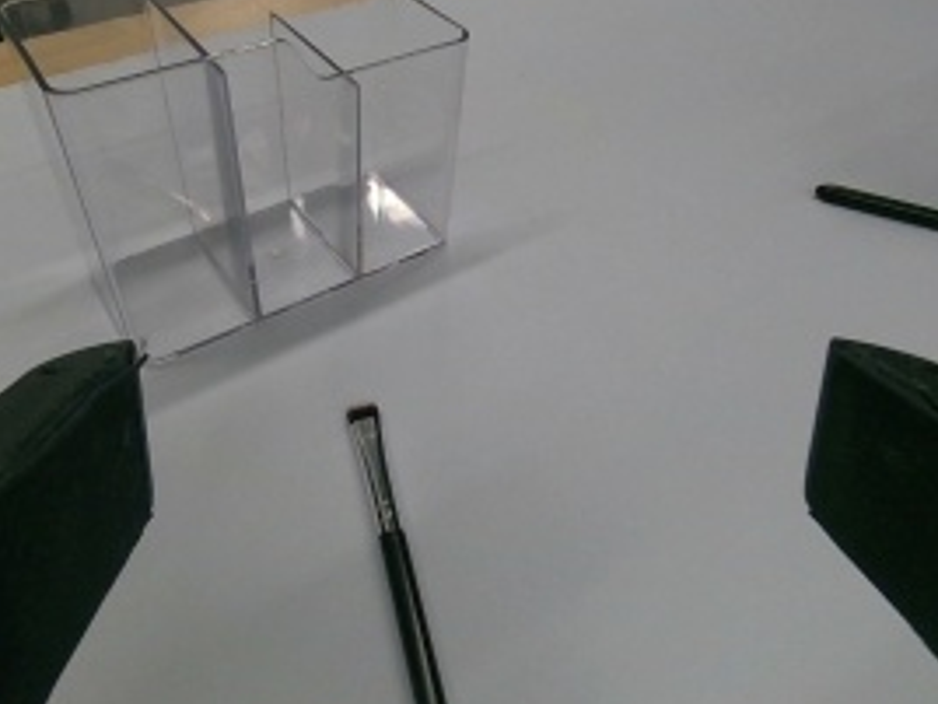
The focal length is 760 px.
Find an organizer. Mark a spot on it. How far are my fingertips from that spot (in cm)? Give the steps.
Where the fingertips would meet: at (465, 379), depth ≈ 11.4 cm
Organizer: at (246, 75), depth ≈ 20.2 cm
Ahead = object depth - fingertip depth = 20.2 - 11.4 = 8.8 cm
Right of the fingertips ≈ -5.1 cm
Down from the fingertips ≈ -7.5 cm
Straight-line distance = sqrt(ahead^2 + right^2 + down^2) = sqrt(8.8^2 + (-5.1)^2 + (-7.5)^2) = 12.6 cm
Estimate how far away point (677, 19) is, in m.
0.45
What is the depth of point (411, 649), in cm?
18.9
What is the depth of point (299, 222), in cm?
24.9
